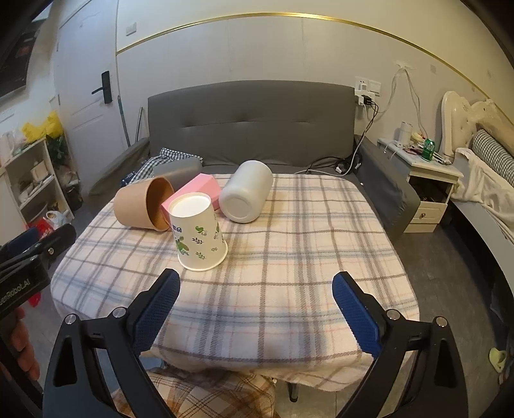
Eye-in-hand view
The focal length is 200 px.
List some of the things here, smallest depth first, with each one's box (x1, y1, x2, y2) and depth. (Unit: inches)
- checkered cloth: [51, 175, 419, 391]; 7.8 in
- white paper cup: [168, 193, 228, 271]; 8.9 in
- brown paper cup: [113, 177, 174, 232]; 10.2 in
- grey plastic bottle: [219, 160, 273, 223]; 11.3 in
- pink box: [160, 174, 221, 226]; 12.3 in
- grey sofa: [89, 80, 420, 241]; 35.7 in

